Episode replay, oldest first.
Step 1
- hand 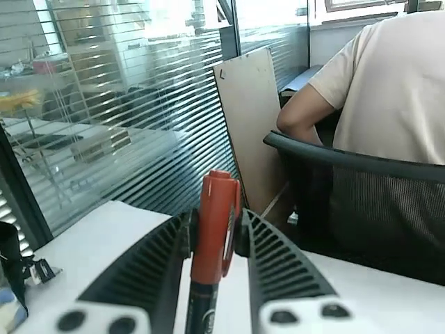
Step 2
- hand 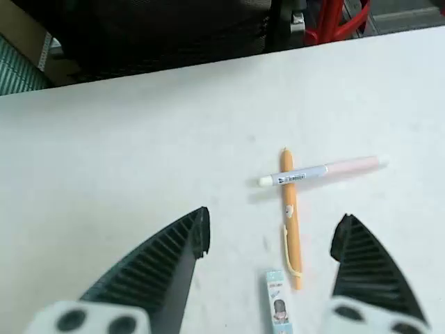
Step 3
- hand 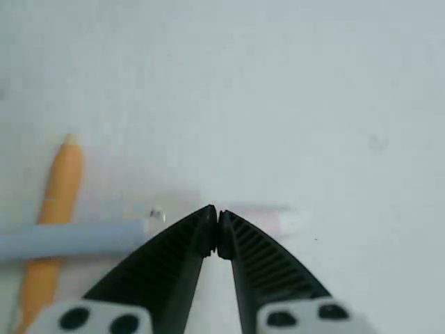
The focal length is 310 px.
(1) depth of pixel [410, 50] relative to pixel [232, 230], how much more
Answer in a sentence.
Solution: Pixel [410, 50] is 10.3 cm farther back.
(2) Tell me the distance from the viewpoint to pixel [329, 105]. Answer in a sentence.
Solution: Pixel [329, 105] sits about 19.3 cm away.
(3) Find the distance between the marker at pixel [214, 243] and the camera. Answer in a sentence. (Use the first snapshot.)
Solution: I'd estimate 13.1 cm.
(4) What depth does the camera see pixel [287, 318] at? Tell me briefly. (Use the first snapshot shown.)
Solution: About 7.6 cm.
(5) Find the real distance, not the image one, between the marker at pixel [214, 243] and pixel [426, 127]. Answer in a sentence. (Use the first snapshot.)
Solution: They're about 58.3 cm apart.
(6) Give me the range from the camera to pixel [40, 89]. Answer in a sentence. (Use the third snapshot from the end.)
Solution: It's 65.9 cm away.
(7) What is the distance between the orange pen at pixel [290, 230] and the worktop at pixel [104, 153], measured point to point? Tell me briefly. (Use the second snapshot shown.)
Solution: About 22.6 cm.
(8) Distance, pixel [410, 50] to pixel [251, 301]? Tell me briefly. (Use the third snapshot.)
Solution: 21.1 cm
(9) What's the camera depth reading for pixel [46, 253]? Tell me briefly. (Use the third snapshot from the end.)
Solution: About 63.4 cm from the camera.
